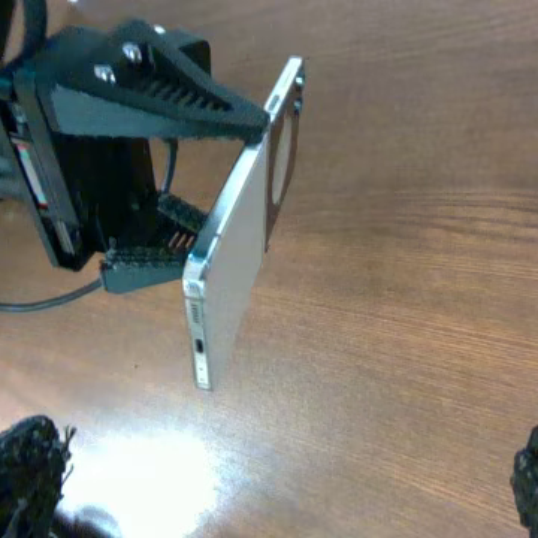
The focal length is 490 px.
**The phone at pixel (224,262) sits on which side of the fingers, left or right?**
That's left.

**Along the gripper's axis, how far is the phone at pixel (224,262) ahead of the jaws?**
About 8.1 centimeters, forward only.

